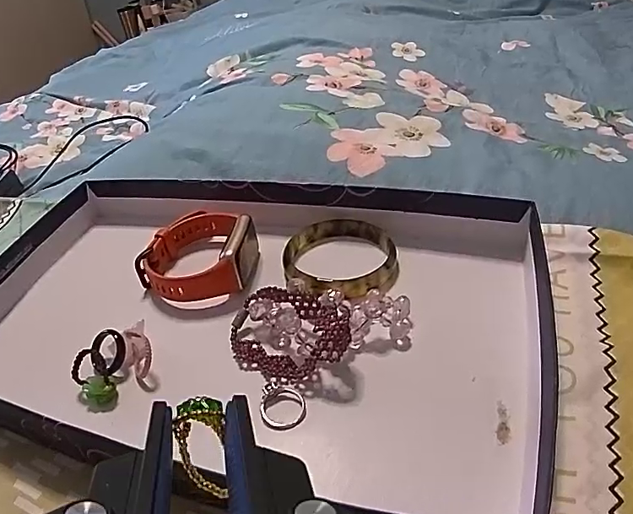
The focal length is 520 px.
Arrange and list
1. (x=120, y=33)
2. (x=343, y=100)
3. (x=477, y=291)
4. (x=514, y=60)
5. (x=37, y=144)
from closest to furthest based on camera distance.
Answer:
(x=477, y=291), (x=343, y=100), (x=37, y=144), (x=514, y=60), (x=120, y=33)

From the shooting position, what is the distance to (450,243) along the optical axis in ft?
0.941

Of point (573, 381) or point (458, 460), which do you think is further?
point (573, 381)

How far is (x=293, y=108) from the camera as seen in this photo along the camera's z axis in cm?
60.0

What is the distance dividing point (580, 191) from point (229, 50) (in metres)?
0.728

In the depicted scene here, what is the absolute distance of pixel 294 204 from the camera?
309 mm

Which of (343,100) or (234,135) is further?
(343,100)

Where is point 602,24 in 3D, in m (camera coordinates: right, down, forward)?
(0.789, -0.602, 1.122)

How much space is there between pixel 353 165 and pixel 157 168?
8.43 inches

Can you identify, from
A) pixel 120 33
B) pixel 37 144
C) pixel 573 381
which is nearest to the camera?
pixel 573 381

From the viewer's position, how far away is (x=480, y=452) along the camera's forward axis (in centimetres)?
18.5

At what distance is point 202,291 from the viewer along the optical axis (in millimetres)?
260

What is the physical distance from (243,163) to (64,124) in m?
0.570

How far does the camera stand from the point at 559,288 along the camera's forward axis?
0.839 feet

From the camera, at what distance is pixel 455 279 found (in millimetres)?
268

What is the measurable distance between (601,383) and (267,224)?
8.25 inches

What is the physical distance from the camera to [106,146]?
0.775 meters

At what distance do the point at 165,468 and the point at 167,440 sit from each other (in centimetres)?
1.0

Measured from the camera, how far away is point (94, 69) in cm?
115.4

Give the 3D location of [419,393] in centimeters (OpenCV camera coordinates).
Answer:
(4.5, 5.6, 21.2)

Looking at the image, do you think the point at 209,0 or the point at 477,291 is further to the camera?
the point at 209,0

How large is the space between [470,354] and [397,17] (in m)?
1.014

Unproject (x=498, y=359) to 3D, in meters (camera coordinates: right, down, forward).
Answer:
(0.084, 0.044, 0.222)
